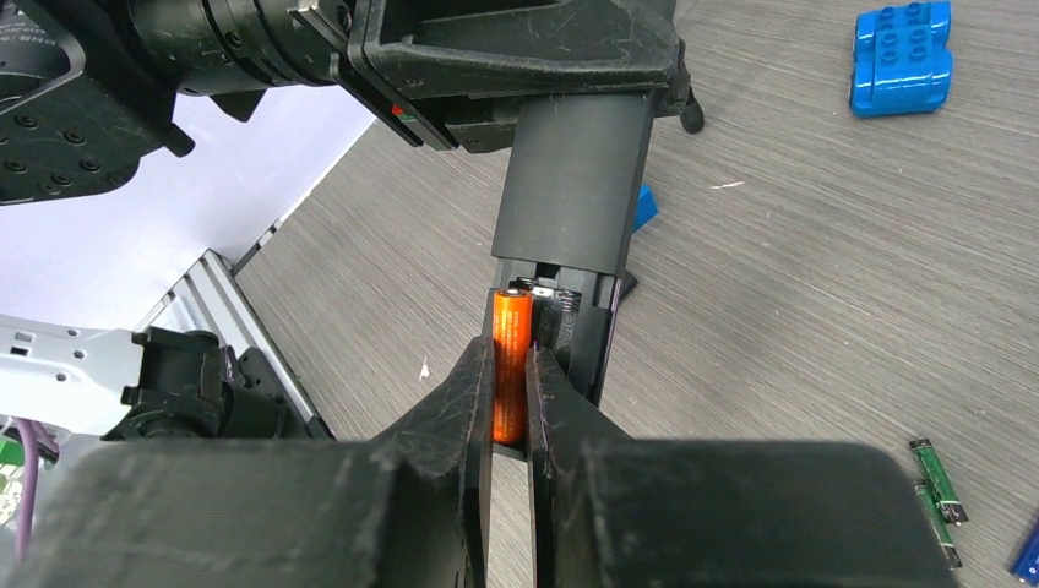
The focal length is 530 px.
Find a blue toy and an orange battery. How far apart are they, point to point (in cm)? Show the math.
Blue toy: at (899, 54), depth ≈ 36.1 cm
Orange battery: at (513, 300), depth ≈ 13.6 cm
Gap in the image plane ≈ 31.1 cm
Depth gap = 36.1 − 13.6 = 22.5 cm
Total distance = √(gap in the image plane² + depth gap²) = √(31.1² + 22.5²) = 38.4 cm
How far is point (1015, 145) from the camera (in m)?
0.34
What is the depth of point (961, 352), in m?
0.30
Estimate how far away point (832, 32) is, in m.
0.43
